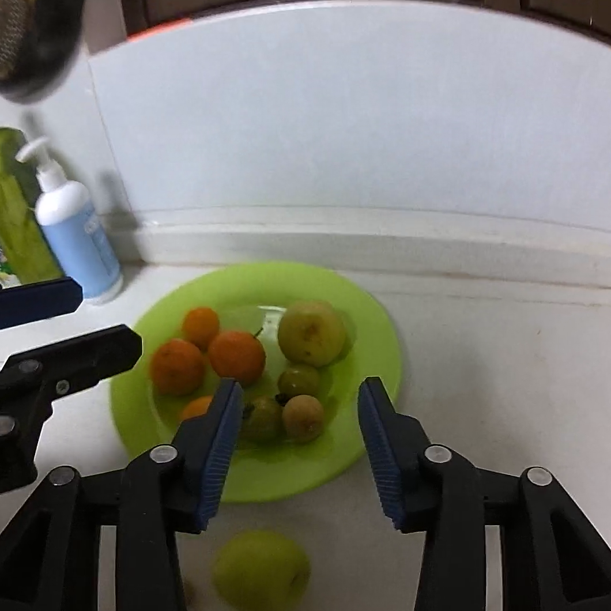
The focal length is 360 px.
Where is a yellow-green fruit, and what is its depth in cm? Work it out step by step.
Pixel: (312, 330)
Opposite edges: (279, 325), (345, 339)
Size in pixels = √((345 - 279)² + (339 - 325)²) = 67 px
Actual size ≈ 4.7 cm
Depth = focal length × actual size / size in pixels = 360 × 4.7 / 67 = 25.3 cm
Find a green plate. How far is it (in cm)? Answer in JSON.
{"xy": [251, 296], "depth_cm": 31.7}
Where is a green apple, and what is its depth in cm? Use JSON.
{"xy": [260, 572], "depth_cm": 12.2}
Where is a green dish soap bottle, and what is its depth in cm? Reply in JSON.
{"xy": [7, 229], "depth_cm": 26.2}
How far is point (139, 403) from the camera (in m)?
0.23
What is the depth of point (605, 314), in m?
0.26
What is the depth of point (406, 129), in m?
0.26
